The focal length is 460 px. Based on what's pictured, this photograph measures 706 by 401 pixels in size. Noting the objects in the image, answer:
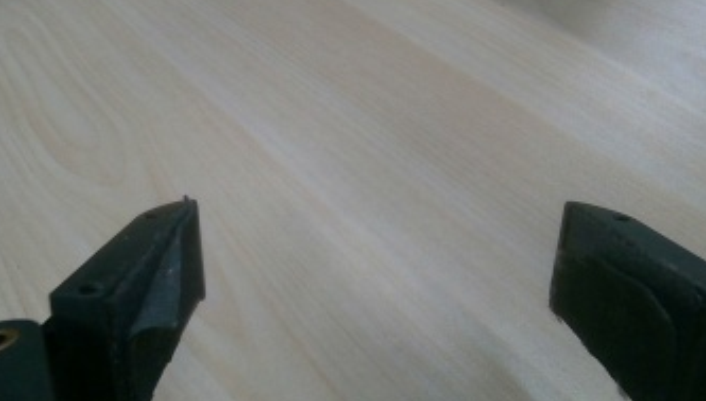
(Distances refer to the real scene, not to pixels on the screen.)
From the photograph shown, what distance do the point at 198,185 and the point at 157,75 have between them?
64 millimetres

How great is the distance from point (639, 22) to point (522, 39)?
5.1cm

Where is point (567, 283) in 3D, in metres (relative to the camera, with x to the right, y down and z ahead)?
(0.043, 0.016, 0.094)

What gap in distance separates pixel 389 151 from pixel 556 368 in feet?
0.281

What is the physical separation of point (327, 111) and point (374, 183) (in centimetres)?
3.8

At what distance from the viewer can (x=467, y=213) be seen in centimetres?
15.3

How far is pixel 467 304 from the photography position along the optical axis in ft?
0.448

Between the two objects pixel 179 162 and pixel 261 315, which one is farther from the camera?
pixel 179 162

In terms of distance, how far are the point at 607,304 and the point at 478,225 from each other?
6.8 centimetres

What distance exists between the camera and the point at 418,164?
0.164 metres

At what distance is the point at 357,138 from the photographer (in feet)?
0.561

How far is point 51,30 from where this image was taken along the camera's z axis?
21.5cm

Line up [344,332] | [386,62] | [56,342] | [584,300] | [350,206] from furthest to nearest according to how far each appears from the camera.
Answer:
[386,62], [350,206], [344,332], [584,300], [56,342]

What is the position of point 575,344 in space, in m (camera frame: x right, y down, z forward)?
(0.061, 0.040, 0.130)

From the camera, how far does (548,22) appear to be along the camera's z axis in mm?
201

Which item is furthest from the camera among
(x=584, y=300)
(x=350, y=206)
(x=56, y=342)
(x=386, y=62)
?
(x=386, y=62)

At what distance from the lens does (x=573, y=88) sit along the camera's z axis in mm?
180

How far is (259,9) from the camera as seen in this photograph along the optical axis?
215mm

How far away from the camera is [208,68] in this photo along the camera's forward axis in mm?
195

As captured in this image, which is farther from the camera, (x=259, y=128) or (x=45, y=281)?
(x=259, y=128)

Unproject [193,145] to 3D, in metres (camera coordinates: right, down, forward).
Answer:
(-0.061, -0.021, 0.173)

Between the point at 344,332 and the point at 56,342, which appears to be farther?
the point at 344,332

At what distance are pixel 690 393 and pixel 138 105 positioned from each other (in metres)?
0.192
